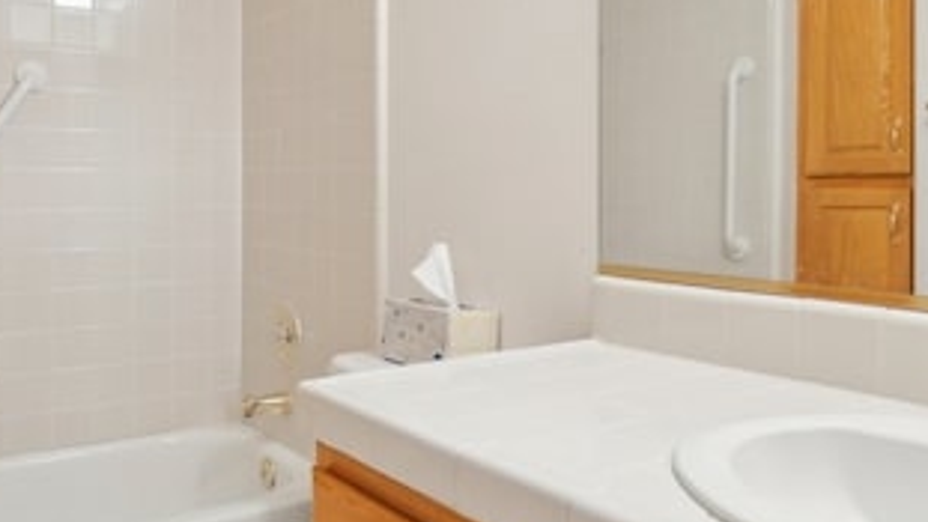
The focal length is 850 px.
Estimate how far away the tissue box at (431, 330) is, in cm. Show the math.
Opposite edges: (381, 330), (499, 330)
True size ≈ 21.8 cm
Size in the image = 499 - 381 = 118 px
Depth = focal length × true size / size in the image = 850 × 21.8 / 118 = 157.0 cm
